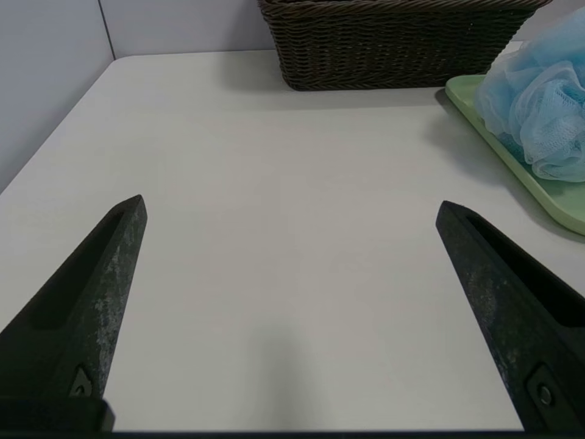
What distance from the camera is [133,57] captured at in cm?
57.2

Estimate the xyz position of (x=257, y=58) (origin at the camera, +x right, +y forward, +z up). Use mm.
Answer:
(-50, 554, 228)

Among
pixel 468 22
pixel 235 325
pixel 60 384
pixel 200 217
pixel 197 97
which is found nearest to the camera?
pixel 60 384

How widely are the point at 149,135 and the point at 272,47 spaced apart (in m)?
0.29

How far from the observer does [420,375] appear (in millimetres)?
196

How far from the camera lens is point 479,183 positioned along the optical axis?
1.055 feet

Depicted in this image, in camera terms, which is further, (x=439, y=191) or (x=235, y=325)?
(x=439, y=191)

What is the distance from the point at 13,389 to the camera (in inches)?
2.27

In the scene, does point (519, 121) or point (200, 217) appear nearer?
point (200, 217)

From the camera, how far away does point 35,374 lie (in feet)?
0.20

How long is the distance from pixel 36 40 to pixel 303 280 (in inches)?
14.93

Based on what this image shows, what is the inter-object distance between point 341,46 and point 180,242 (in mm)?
276

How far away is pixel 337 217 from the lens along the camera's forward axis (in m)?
0.29

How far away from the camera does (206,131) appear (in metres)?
0.39

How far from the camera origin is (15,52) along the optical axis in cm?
35.1

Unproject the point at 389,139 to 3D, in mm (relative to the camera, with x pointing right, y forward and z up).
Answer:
(90, 375, 75)

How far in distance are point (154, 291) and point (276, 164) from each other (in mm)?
158

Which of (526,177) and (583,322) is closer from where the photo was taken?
(583,322)

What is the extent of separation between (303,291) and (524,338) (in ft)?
0.52

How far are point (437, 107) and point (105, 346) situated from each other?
1.378 ft

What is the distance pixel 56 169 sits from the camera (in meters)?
0.34

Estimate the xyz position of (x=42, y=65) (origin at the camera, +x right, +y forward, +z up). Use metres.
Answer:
(-0.266, 0.395, 0.164)

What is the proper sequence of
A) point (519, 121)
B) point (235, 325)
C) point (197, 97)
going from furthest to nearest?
point (197, 97) → point (519, 121) → point (235, 325)
